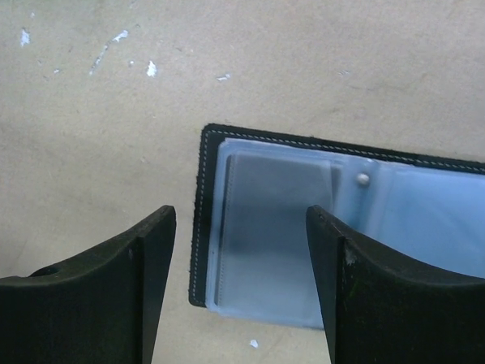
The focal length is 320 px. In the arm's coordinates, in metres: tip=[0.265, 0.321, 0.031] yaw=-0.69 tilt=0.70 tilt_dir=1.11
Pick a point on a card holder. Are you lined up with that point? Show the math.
Card holder: pixel (426, 206)
Where the gripper would land if lowered straight down: (246, 203)
Gap right in the image ≈ 0.086 m
Gap up in the image ≈ 0.001 m
Image right, in the arm's axes = (cos(yaw), sin(yaw)) = (cos(-0.69), sin(-0.69)) = (0.771, -0.637)
Image up, in the arm's axes = (-sin(yaw), cos(yaw)) = (0.637, 0.771)
Move = gap right × image right + gap up × image up = 0.086 × (0.771, -0.637) + 0.001 × (0.637, 0.771) = (0.067, -0.054) m
Goal = tip + move = (0.265, 0.321) + (0.067, -0.054) = (0.332, 0.267) m
Distance to move = √(0.067² + (-0.054)²) = 0.086 m
Lined up (within 0.02 m)? 0.086 ≥ 0.02, so no
